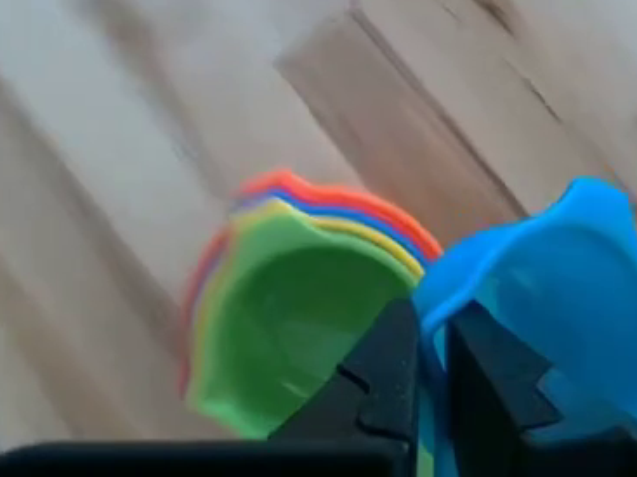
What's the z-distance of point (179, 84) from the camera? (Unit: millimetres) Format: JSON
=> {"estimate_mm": 224}
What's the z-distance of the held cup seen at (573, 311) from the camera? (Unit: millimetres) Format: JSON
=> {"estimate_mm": 121}
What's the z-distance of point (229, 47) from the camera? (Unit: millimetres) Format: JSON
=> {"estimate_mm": 221}
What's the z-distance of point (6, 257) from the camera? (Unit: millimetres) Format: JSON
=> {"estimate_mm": 236}
